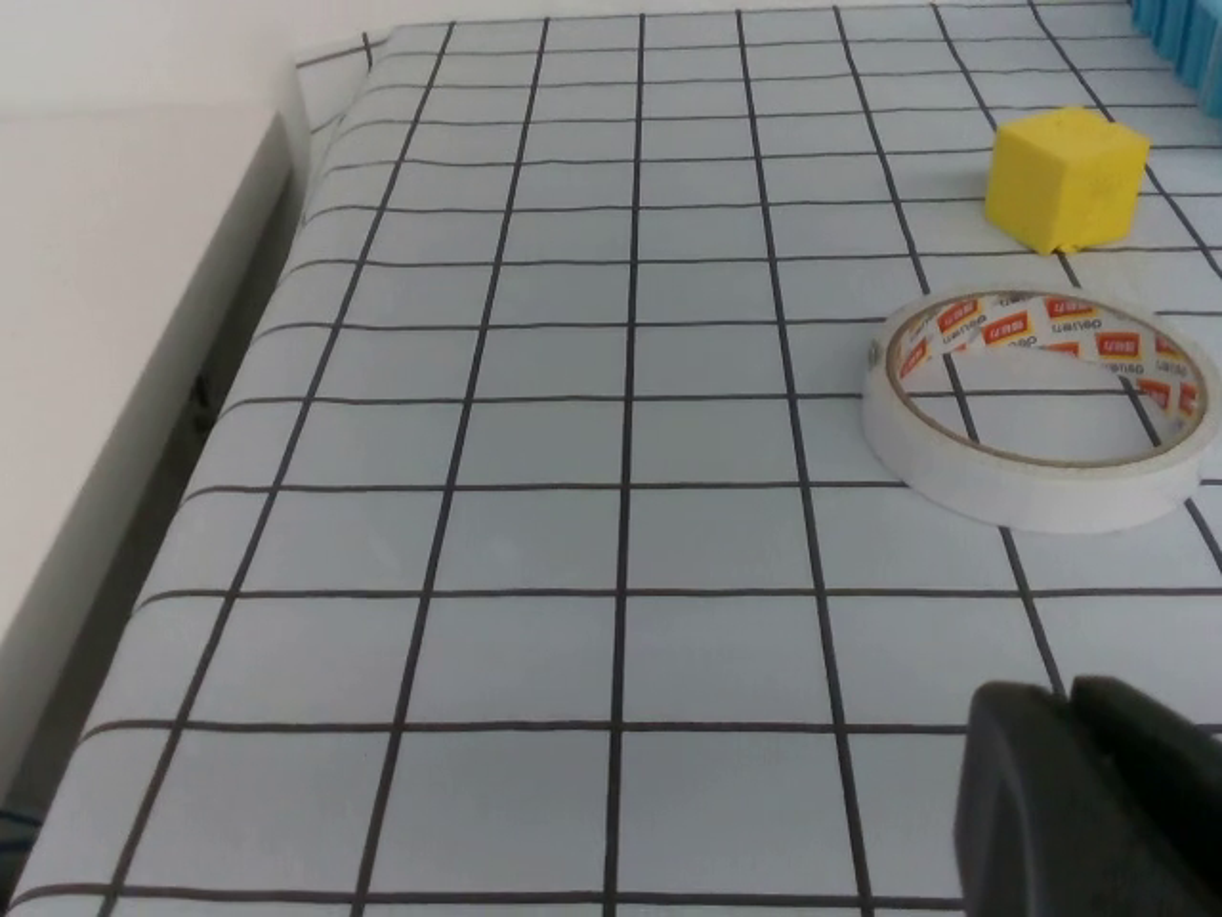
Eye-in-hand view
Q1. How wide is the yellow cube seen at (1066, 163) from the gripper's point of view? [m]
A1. Just about 0.052 m.

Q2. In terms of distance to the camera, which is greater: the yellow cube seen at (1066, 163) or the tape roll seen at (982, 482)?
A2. The yellow cube sits farther back.

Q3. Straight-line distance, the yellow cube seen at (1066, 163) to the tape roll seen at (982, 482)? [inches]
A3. Best guess: 6.0 in.

